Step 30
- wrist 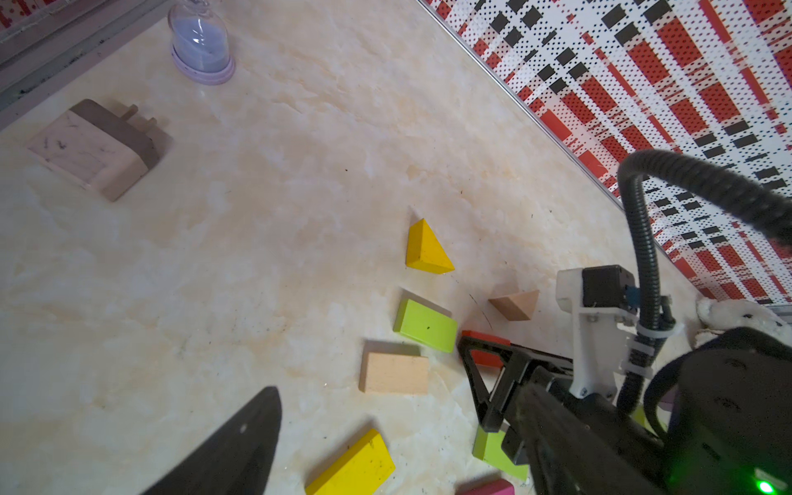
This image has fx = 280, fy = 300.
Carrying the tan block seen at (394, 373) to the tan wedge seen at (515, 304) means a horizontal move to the right in the frame.
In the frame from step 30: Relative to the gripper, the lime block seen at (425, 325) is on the right.
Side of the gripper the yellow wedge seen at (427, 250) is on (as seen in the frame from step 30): right
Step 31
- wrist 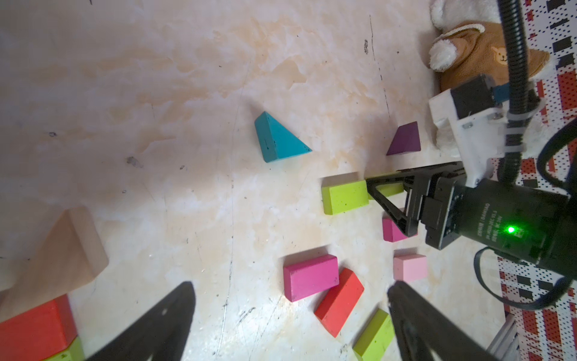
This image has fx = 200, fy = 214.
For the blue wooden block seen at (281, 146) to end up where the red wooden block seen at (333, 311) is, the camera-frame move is 5.4 cm to the right, 16.0 cm down and 3.6 cm forward.
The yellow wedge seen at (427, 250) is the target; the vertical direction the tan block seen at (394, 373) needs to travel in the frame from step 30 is up.
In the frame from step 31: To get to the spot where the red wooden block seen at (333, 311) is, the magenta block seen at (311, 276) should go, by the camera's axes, 2.5 cm to the right, 4.1 cm down and 1.2 cm forward.
